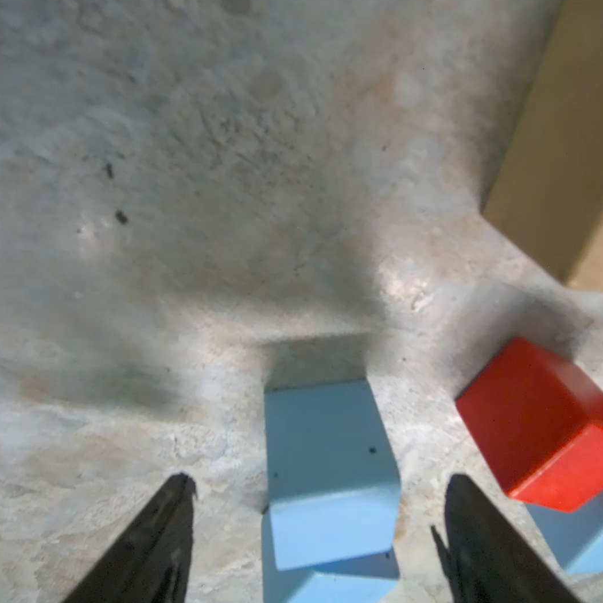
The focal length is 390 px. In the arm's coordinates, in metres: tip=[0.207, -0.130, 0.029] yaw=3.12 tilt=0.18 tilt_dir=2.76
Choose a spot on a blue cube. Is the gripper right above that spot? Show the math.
Blue cube: pixel (332, 473)
Going straight down, the gripper lands at: (318, 488)
Gap right in the image ≈ 0.003 m
Gap up in the image ≈ 0.009 m
Image right, in the arm's axes = (cos(yaw), sin(yaw)) = (cos(3.12), sin(3.12)) = (-1.000, 0.022)
Image up, in the arm's axes = (-sin(yaw), cos(yaw)) = (-0.022, -1.000)
Move = gap right * image right + gap up * image up = 0.003 * (-1.000, 0.022) + 0.009 * (-0.022, -1.000) = (-0.003, -0.009) m
Goal = tip + move = (0.207, -0.130) + (-0.003, -0.009) = (0.204, -0.139) m
Distance to move = sqrt((-0.003)^2 + (-0.009)^2) = 0.009 m
Lined up (within 0.02 m)? 0.009 < 0.02, so yes
